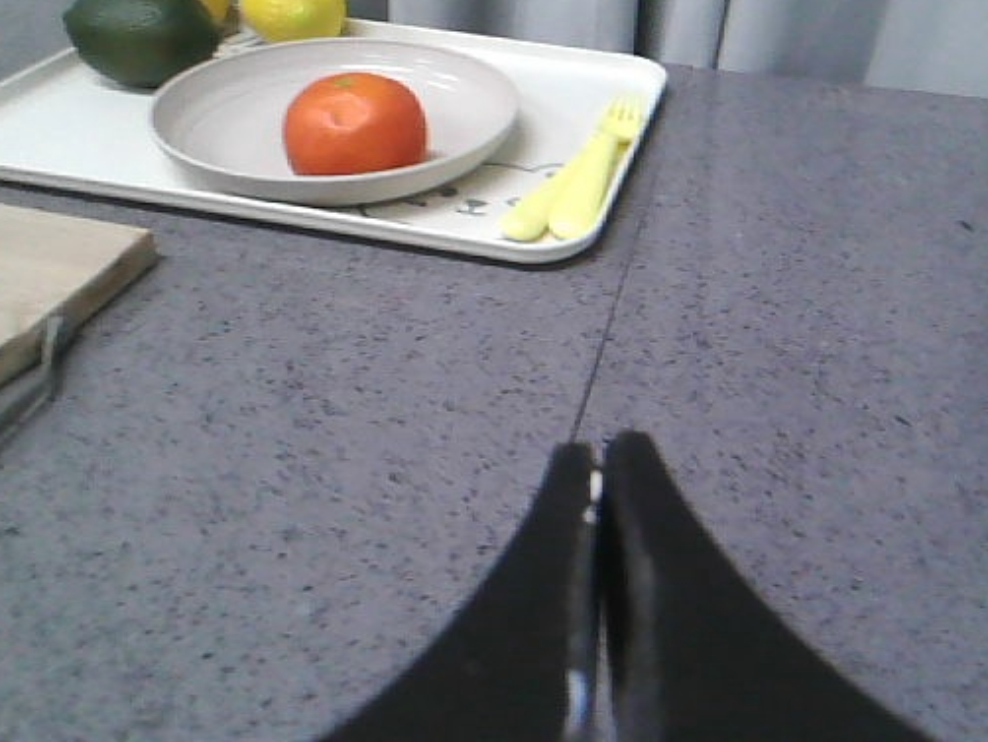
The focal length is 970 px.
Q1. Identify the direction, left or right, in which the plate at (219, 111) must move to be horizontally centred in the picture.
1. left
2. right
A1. 2

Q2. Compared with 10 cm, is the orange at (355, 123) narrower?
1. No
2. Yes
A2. 2

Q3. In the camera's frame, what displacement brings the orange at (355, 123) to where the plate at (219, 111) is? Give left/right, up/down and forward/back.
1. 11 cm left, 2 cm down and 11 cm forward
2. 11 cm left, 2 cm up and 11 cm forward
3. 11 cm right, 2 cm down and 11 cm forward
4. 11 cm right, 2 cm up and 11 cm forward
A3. 2

